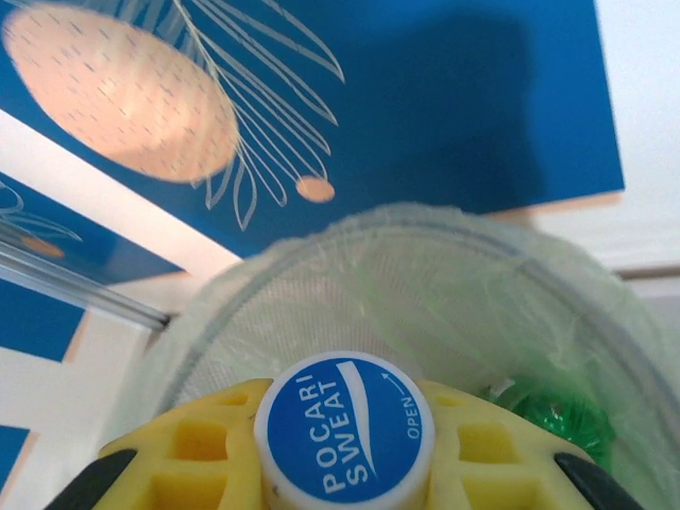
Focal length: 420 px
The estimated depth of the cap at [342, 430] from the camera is 64 millimetres.
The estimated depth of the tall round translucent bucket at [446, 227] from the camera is 188 millimetres.
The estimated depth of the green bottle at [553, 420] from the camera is 247 millimetres.
